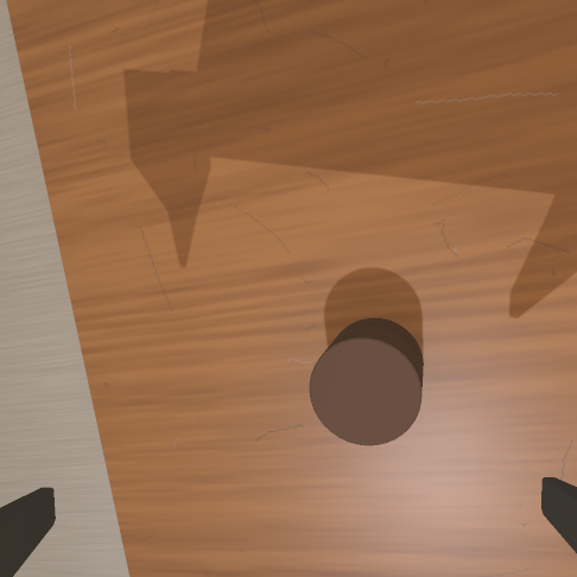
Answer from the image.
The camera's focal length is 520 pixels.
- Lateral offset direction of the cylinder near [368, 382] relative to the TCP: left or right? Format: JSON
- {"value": "right"}
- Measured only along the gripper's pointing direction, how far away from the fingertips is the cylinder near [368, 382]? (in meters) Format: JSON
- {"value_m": 0.038}
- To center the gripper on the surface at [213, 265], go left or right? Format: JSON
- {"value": "left"}
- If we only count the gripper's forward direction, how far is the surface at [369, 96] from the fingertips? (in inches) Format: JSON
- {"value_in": 2.5}
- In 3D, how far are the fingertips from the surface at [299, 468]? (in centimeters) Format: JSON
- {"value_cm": 8.5}
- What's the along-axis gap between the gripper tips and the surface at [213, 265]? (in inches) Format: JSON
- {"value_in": 3.3}
